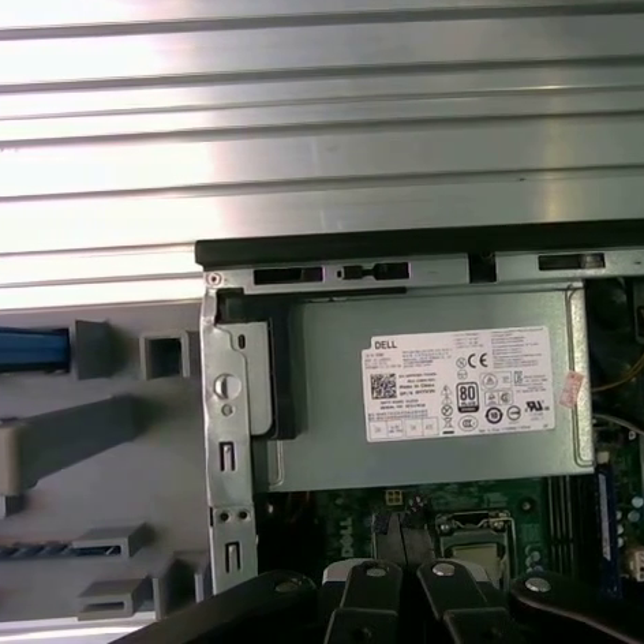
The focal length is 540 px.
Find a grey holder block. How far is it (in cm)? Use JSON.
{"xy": [108, 599], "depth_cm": 34.0}
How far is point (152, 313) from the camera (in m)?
0.371
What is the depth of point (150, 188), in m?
0.377
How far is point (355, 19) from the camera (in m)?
0.382
